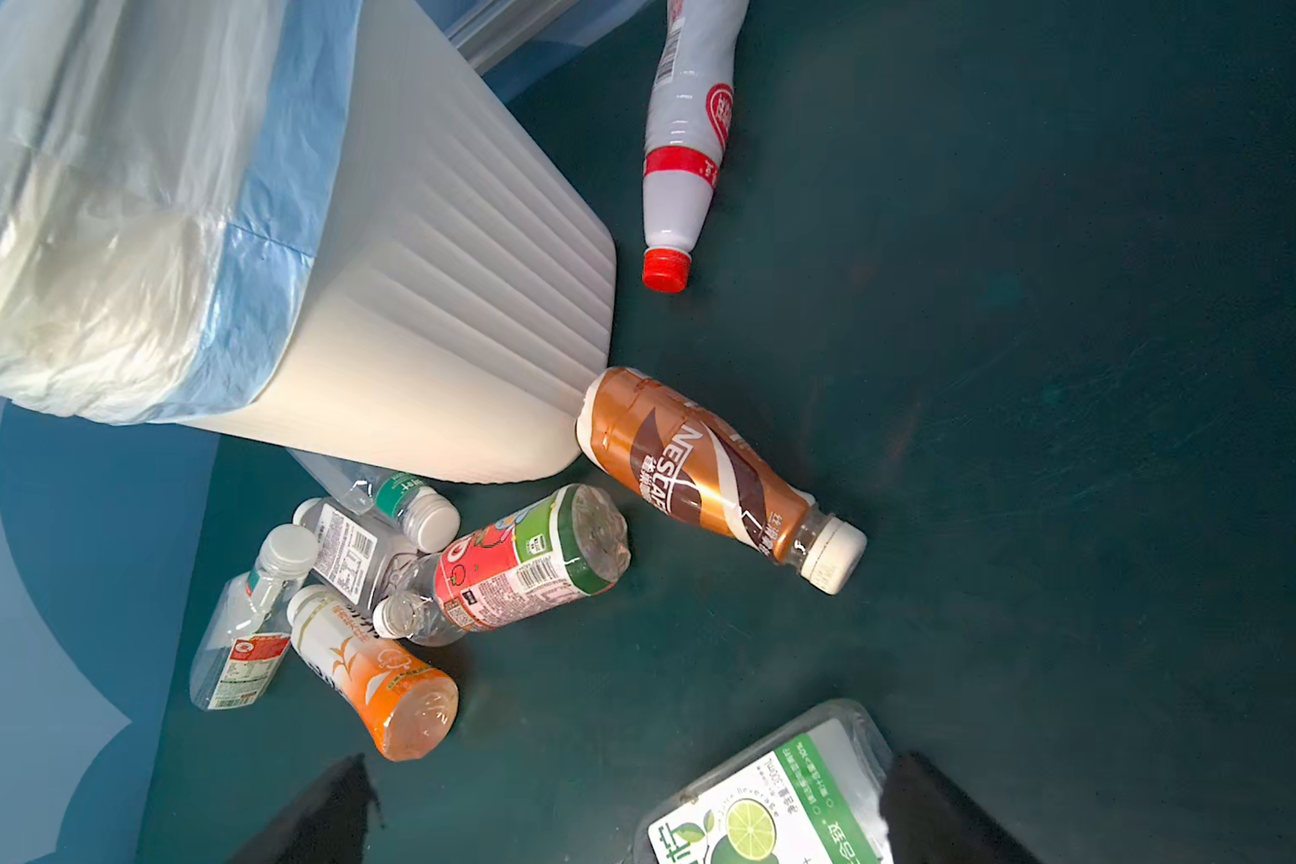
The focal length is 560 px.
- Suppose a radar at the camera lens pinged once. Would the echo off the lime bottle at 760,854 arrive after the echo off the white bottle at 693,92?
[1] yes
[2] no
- 2
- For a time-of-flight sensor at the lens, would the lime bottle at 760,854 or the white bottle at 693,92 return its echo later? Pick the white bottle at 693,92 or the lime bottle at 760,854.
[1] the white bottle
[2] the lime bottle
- 1
